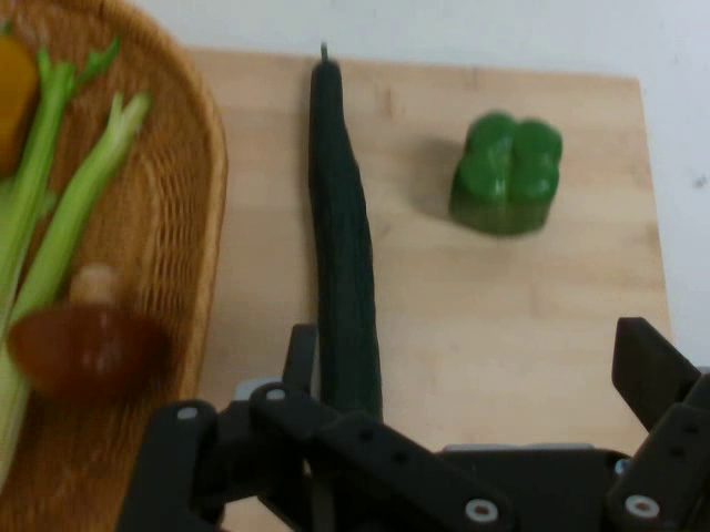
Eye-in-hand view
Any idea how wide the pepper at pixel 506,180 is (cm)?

5.7 centimetres

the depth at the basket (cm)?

42.0 centimetres

